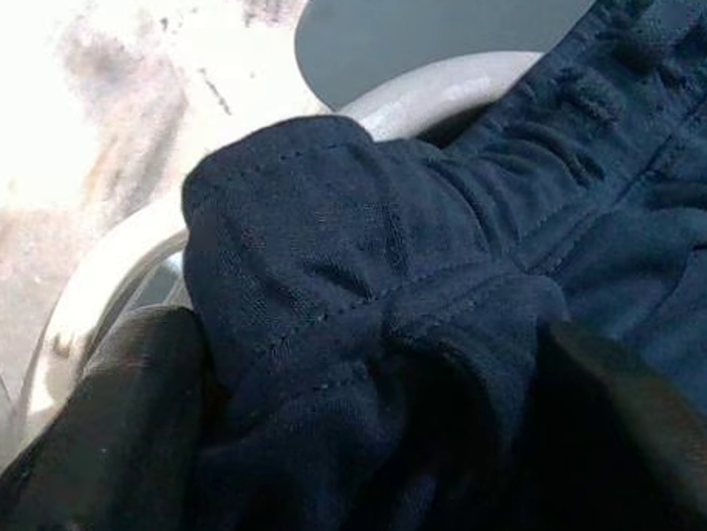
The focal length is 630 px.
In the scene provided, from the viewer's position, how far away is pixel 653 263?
0.127 meters

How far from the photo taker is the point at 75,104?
2.202 ft

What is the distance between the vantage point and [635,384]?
0.249ft

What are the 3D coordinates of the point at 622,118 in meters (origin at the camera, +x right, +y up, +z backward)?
(0.063, 0.035, -0.153)

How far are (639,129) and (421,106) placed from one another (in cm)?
5.2

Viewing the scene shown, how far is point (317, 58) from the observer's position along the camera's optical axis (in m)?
0.269

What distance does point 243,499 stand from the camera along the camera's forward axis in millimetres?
79

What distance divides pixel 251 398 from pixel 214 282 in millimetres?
17

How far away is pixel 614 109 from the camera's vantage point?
0.153 meters

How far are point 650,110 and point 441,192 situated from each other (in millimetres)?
80

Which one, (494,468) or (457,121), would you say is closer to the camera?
(494,468)

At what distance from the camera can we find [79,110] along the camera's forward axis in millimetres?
673

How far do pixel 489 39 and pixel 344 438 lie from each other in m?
0.201

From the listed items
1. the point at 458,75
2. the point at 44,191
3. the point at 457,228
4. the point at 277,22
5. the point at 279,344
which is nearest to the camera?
the point at 279,344

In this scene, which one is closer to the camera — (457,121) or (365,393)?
(365,393)

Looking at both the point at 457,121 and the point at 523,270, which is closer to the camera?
the point at 523,270

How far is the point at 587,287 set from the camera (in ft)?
0.413

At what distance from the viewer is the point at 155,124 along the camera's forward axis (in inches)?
28.05

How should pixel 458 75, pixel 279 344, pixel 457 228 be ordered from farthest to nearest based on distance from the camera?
pixel 458 75 > pixel 457 228 > pixel 279 344

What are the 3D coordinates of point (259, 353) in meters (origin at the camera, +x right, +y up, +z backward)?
(-0.012, -0.011, -0.078)

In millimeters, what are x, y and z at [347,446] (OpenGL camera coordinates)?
(-1, -23, -78)
